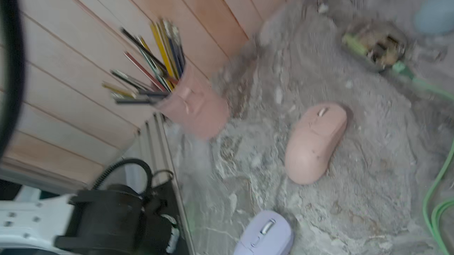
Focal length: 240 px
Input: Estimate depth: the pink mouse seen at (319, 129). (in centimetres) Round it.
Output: 29 cm
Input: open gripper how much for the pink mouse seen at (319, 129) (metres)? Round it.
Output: 0.06 m
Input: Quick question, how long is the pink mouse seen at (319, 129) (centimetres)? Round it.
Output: 11 cm
